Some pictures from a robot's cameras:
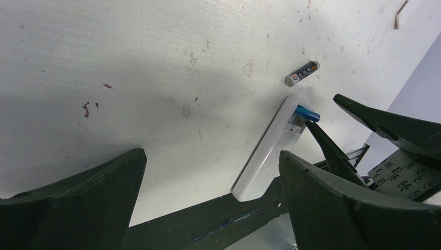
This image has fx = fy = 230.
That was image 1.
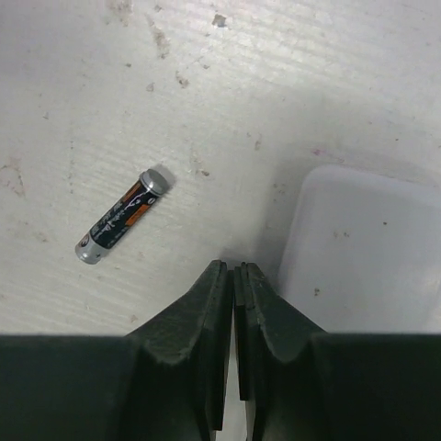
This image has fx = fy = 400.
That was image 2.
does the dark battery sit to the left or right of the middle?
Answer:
Left
